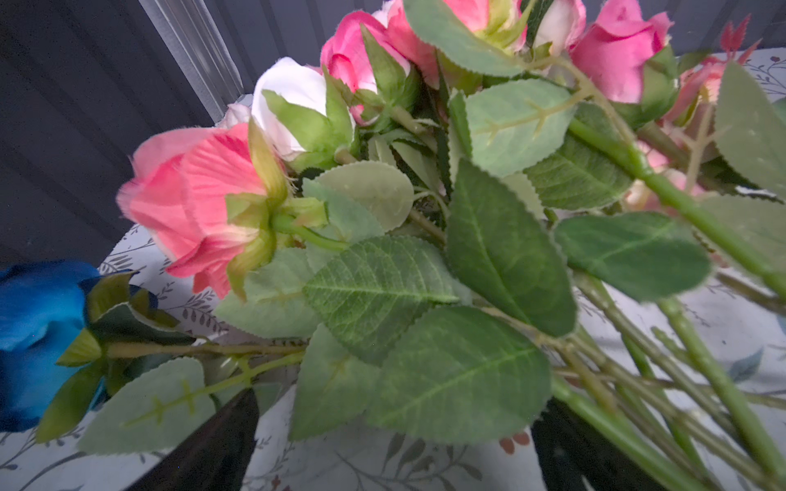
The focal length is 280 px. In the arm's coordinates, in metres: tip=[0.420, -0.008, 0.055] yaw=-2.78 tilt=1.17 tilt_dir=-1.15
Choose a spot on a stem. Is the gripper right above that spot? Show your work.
Stem: pixel (118, 350)
Going straight down, the gripper lands at: (402, 427)
Offset right in the image ≈ -0.129 m
Offset up in the image ≈ 0.027 m
Image right, in the arm's axes = (cos(yaw), sin(yaw)) = (cos(-2.78), sin(-2.78)) = (-0.935, -0.354)
Image up, in the arm's axes = (-sin(yaw), cos(yaw)) = (0.354, -0.935)
Move = offset right * image right + offset up * image up = -0.129 * (-0.935, -0.354) + 0.027 * (0.354, -0.935) = (0.130, 0.020) m
Goal = tip + move = (0.420, -0.008) + (0.130, 0.020) = (0.550, 0.012) m
Distance to move = sqrt(0.130^2 + 0.020^2) = 0.132 m
Lined up (within 0.02 m)? 0.132 >= 0.02, so no
